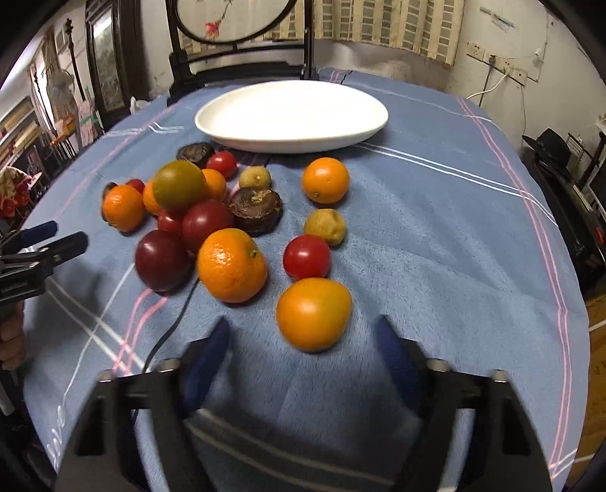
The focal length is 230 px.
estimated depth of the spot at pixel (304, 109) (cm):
30.7
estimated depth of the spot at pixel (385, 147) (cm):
25.1
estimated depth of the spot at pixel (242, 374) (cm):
11.5
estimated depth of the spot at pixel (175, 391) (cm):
6.1
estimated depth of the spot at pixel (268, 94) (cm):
32.8
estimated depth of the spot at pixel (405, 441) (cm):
8.9
